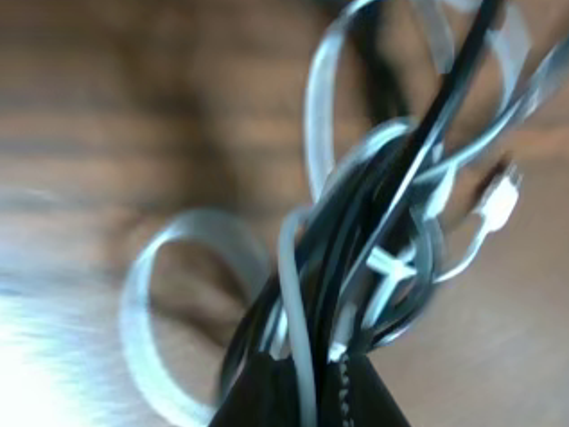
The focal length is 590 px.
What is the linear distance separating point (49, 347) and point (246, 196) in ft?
0.217

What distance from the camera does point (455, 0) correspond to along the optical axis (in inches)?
7.85

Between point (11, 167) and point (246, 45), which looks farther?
point (246, 45)

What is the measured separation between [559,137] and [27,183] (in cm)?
22.2

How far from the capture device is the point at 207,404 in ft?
0.617

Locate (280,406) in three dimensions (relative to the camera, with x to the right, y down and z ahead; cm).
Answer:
(0.0, 2.6, 8.1)

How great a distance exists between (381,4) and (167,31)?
7.3cm

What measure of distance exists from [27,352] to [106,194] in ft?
0.145

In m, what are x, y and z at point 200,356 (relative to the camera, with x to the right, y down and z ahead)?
(-0.025, 0.043, 0.181)

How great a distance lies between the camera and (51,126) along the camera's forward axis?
138 mm

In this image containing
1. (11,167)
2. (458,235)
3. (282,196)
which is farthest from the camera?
(458,235)

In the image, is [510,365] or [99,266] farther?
[510,365]

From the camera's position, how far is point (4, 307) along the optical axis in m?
0.145

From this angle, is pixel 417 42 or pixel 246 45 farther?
pixel 417 42

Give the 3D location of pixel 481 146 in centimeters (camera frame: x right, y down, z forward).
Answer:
(7.9, -2.7, 22.9)

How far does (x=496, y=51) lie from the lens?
0.717ft

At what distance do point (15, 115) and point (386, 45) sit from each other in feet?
0.374

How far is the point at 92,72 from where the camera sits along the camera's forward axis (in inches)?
5.51

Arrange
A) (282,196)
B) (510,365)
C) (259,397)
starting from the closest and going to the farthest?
(259,397) → (282,196) → (510,365)

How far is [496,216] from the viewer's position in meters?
0.247

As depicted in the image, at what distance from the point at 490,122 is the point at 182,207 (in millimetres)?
133

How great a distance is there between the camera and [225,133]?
0.164 m

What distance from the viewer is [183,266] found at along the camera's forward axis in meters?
0.169
